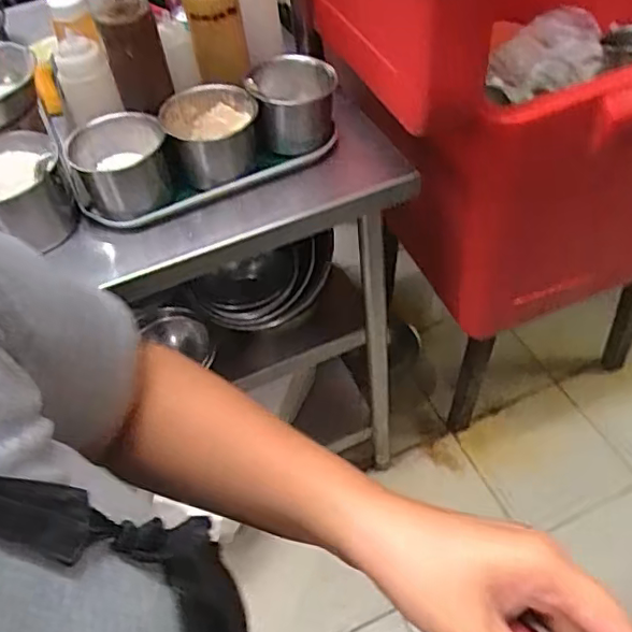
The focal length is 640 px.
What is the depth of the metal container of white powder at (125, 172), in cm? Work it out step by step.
Edges: (119, 111), (119, 221)
Physical size ≈ 13.8 cm
Apparent size = 221 - 111 = 110 px
Distance = focal length * physical size / apparent size = 640 * 13.8 / 110 = 80.3 cm
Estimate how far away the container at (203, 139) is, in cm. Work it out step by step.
Edges: (208, 84), (208, 190)
Physical size ≈ 13.8 cm
Apparent size = 190 - 84 = 106 px
Distance = focal length * physical size / apparent size = 640 * 13.8 / 106 = 83.3 cm
